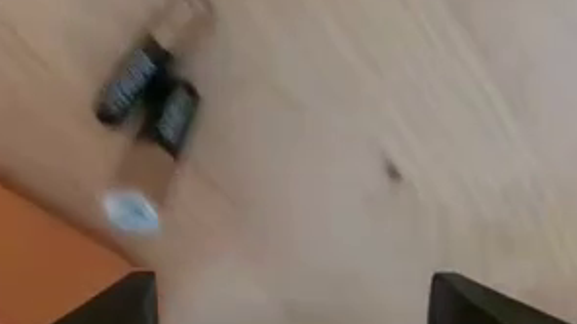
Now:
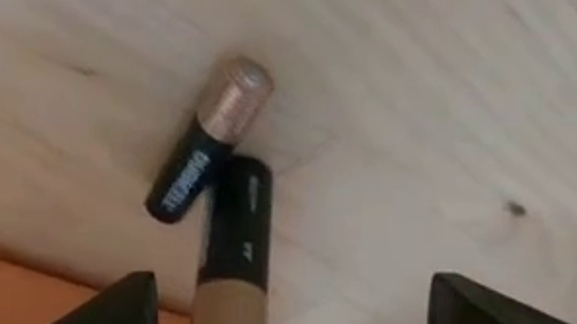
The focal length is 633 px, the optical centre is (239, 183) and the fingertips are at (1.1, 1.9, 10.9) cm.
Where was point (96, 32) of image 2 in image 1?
out of view
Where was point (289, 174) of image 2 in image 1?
[213, 104]
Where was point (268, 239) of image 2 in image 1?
[186, 160]
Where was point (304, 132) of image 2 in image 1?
[231, 65]
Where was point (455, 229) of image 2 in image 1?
[346, 186]
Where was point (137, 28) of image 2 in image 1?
out of view
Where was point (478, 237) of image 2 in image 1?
[364, 197]
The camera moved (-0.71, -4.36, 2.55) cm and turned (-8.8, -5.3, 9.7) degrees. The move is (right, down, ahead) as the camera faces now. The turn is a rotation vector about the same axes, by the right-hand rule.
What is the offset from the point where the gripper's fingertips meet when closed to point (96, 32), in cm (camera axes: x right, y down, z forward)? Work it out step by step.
Same point in image 1: out of view, so can't triangulate
Depth by eye ≈ 11.3 cm
Right of the camera = (x - centre x) × depth / focal length = (96 - 239) × 11.3 / 633 = -2.6 cm
Down from the camera = (y - centre y) × depth / focal length = (32 - 183) × 11.3 / 633 = -2.7 cm
From the fingertips = (right, down, depth) - fingertips = (-2.6, -2.7, 11.3) - (1.1, 1.9, 10.9) = (-3.7, -4.6, 0.4) cm
Between the fingers? no
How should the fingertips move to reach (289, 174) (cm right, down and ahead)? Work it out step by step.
Same point in image 1: (213, 104)
Lens distortion: small
With the camera's turn undone = (213, 104) rotated by (8.8, 5.3, -9.7) degrees = (250, 4)
Parallax in y = 4 - 174 = -170 px
Pixels from centre = 4 - 183 = -179 px
Depth = (focal length × move down - pixels from centre × move ahead) / parallax = (633 × (-4.36) - (-179) × 2.55) / (-170) = (-2759.88 - (-456.45)) / (-170) = -2303.43 / (-170) = 13.5 cm
Right of the camera = (x - centre x) × depth / focal length = (289 - 239) × 13.5 / 633 = 1.1 cm
Down from the camera = (y - centre y) × depth / focal length = (174 - 183) × 13.5 / 633 = -0.2 cm
From the fingertips = (right, down, depth) - fingertips = (1.1, -0.2, 13.5) - (1.1, 1.9, 10.9) = (0.0, -2.1, 2.6) cm
Between the fingers? no
